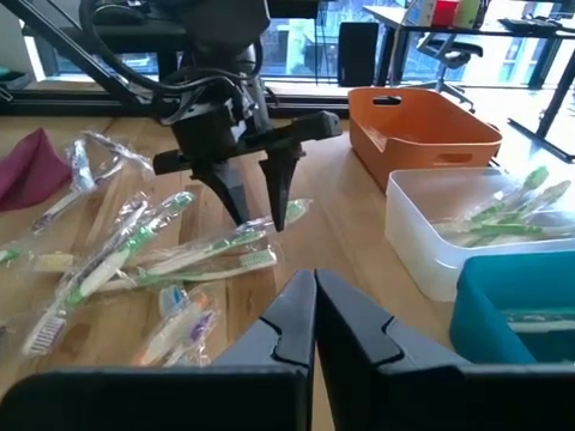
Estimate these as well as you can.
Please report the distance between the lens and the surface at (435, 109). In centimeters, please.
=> The depth is 57.0 centimeters.
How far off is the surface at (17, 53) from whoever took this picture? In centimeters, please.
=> Roughly 276.1 centimeters from the viewpoint.
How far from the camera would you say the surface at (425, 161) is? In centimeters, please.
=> 42.2 centimeters from the camera.
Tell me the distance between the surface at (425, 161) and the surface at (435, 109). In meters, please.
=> It comes to 0.189 meters.
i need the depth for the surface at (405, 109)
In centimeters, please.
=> It's 58.9 centimeters away.
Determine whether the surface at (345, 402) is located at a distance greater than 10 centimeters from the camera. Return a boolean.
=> False
